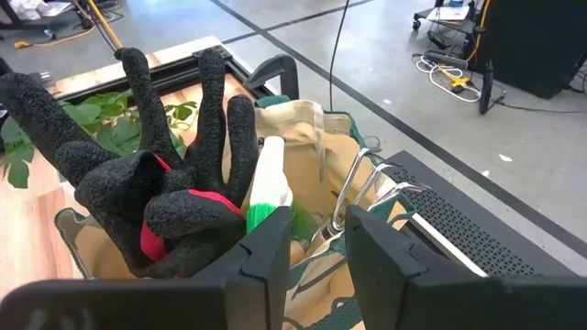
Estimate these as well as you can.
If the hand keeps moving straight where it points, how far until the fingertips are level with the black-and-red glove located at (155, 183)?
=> I'd say 2.6 centimetres.
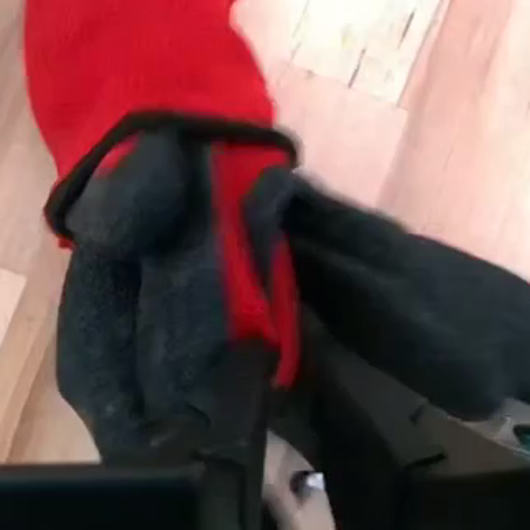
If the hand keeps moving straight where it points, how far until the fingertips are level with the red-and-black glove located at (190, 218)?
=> I'd say 1.1 centimetres.
